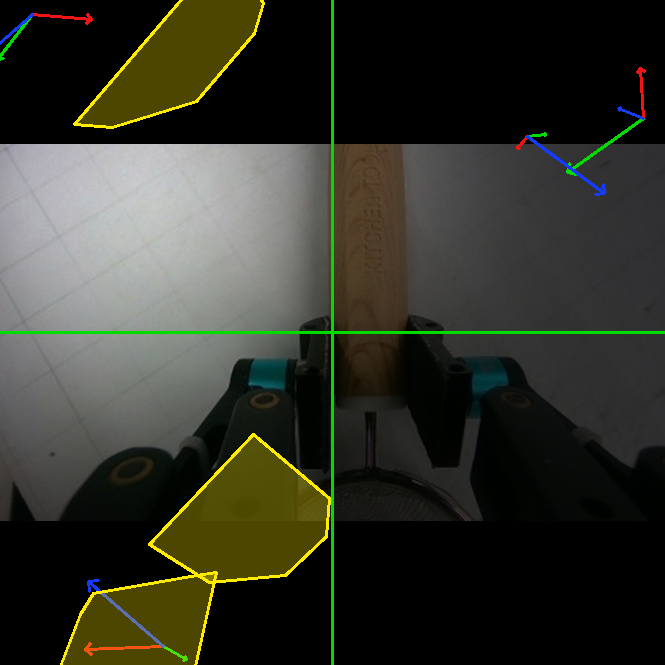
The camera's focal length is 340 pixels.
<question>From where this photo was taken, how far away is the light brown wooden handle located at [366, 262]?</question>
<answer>3.6 inches</answer>
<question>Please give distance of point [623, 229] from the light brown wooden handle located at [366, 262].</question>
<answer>4.1 inches</answer>
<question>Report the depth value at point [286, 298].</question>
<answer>4.8 inches</answer>
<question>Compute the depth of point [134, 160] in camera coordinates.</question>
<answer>5.1 inches</answer>
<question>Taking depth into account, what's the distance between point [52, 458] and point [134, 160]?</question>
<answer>4.4 inches</answer>
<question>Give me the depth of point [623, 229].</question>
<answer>4.8 inches</answer>
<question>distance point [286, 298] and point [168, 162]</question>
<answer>2.8 inches</answer>
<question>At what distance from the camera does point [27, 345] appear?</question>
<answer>4.8 inches</answer>
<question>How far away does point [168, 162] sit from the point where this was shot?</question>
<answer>5.1 inches</answer>
